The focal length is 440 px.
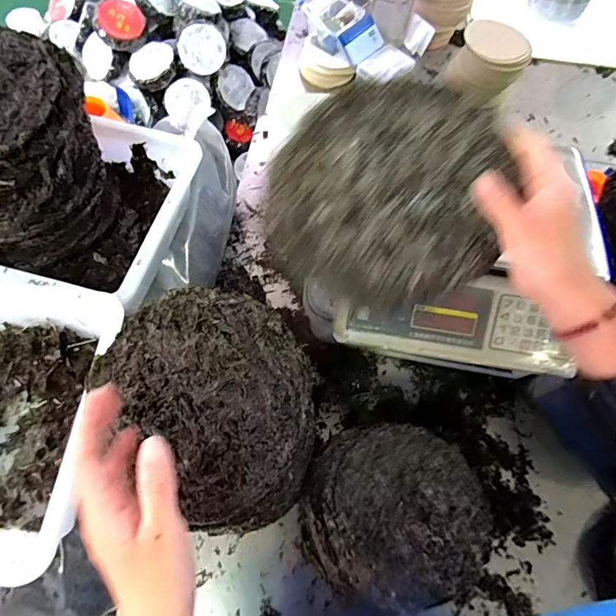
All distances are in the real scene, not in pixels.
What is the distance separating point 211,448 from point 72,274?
1.101ft

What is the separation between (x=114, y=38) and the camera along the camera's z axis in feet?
4.288

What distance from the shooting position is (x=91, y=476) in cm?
28.2

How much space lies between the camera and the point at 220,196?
0.770 m

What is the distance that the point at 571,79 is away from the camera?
3.714 ft

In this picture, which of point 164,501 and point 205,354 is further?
point 205,354

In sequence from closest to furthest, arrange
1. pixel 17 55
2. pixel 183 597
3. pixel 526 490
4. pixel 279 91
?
pixel 183 597, pixel 17 55, pixel 526 490, pixel 279 91

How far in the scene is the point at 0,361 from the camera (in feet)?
1.828

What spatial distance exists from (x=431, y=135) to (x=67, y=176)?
422 mm

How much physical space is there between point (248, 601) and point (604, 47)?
1.589 m

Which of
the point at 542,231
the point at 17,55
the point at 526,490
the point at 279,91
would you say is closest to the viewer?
the point at 542,231

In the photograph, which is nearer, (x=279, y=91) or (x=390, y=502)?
(x=390, y=502)

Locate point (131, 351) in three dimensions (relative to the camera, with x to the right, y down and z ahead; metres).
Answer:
(-0.168, 0.041, 0.416)

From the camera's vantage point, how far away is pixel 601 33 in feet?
4.014

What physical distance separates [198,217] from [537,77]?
0.975 metres

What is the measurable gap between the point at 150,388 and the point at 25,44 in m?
0.414

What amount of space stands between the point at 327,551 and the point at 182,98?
1.412 metres

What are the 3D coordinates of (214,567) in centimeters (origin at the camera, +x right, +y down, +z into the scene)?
(-13.1, 36.0, 63.6)

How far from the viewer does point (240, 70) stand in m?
1.479

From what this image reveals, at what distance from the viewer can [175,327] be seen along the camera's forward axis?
42.5 cm

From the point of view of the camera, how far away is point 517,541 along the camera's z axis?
0.682 meters

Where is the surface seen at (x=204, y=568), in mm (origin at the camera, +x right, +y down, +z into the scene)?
(-145, 360, 633)

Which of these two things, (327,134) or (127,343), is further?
(127,343)
